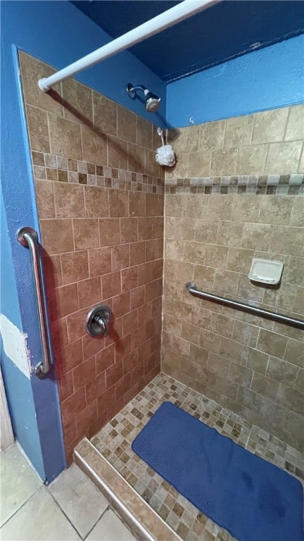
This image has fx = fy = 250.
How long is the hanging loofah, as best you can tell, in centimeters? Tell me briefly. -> About 24 centimeters, I think.
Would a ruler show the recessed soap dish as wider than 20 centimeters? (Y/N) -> N
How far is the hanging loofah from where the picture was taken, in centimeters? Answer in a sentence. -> The hanging loofah sits about 149 centimeters away.
